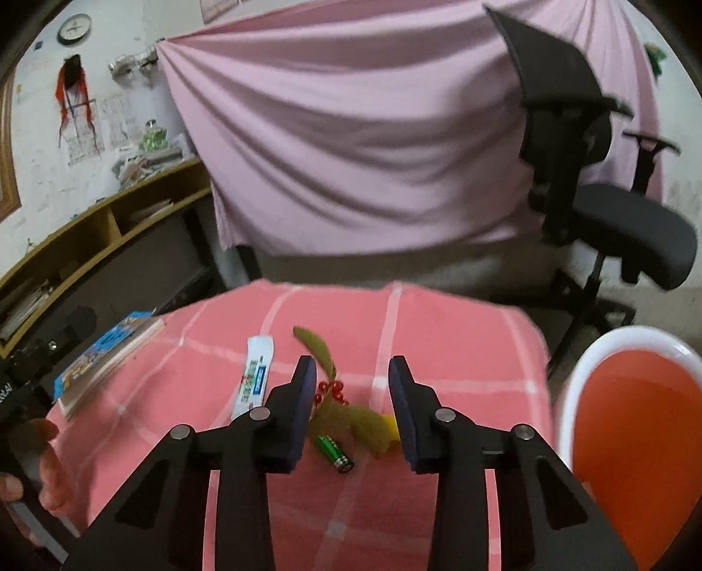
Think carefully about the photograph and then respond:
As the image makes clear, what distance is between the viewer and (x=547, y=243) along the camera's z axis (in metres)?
0.458

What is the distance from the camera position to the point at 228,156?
83.8 centimetres

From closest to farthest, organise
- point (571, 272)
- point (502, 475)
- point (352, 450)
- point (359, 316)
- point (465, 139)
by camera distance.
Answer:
point (502, 475) < point (352, 450) < point (359, 316) < point (465, 139) < point (571, 272)

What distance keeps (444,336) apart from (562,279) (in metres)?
0.951

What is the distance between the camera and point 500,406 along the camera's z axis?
5.41 inches

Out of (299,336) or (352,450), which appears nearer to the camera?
(352,450)

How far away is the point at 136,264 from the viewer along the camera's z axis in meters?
0.915

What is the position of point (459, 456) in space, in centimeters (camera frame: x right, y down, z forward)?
(2.9, 4.2, 5.6)

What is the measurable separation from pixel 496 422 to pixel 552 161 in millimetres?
463

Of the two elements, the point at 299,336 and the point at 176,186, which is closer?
the point at 299,336

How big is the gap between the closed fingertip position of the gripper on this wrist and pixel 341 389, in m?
0.045

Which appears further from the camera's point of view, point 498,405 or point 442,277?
point 442,277

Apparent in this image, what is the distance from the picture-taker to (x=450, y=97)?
1.957 feet

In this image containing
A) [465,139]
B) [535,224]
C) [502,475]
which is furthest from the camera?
[535,224]

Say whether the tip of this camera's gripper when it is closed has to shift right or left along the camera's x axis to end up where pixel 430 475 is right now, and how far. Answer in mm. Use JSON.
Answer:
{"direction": "right", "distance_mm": 42}

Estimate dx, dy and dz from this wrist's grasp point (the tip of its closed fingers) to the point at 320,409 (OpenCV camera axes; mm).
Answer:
(-18, 35, 25)

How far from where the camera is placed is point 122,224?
626 millimetres

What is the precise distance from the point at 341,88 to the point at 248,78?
0.340m

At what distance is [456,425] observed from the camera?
0.225 feet

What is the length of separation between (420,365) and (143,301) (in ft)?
4.095

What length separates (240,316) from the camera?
0.253 m

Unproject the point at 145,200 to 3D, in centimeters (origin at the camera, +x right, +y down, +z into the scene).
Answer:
(-74.1, -33.8, 73.6)

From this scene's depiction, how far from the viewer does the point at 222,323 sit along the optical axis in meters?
0.250

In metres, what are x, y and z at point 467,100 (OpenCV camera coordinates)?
(0.348, -0.565, 0.586)

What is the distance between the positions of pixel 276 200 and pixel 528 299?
39.68 inches

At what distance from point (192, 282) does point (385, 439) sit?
4.398 feet

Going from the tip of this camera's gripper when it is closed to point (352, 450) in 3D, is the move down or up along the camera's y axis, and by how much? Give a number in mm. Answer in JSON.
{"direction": "down", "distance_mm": 53}
